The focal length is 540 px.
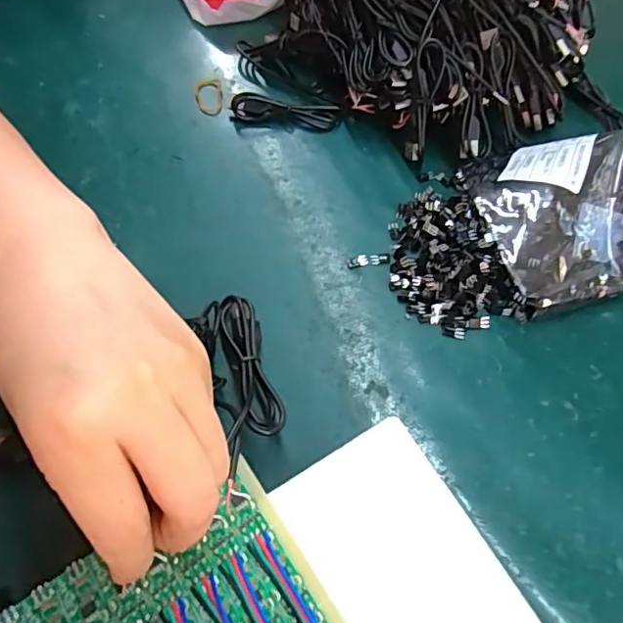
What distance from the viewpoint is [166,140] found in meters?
0.381

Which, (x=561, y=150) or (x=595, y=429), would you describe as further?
(x=561, y=150)

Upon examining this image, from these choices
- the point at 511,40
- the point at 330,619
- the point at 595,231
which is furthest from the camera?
the point at 511,40

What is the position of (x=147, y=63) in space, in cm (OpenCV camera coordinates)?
(-13.1, -20.2, 42.9)

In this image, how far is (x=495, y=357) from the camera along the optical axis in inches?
11.83

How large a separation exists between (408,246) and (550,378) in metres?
0.112

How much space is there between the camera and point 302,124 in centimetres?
39.2

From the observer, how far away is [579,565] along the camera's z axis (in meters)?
0.250

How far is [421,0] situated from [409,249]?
17.7 centimetres

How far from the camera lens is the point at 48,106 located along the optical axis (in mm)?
402

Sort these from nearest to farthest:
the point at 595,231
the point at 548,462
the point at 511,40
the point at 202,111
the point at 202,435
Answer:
the point at 202,435 < the point at 548,462 < the point at 595,231 < the point at 511,40 < the point at 202,111

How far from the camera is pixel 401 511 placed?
23.3 cm

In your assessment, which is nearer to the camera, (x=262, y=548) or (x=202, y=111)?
(x=262, y=548)

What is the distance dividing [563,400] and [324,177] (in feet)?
0.670

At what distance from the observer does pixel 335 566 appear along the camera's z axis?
22.3cm

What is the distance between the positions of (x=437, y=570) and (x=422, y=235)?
0.187 m

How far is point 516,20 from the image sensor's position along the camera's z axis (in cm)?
34.7

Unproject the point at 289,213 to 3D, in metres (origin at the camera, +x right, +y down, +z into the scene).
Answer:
(-0.013, -0.067, 0.356)

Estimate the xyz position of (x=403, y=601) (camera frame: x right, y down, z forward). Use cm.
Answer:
(3.6, 10.7, 21.7)

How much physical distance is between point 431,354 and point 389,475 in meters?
0.085

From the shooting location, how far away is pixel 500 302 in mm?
314

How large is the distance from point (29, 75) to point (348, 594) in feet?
1.381
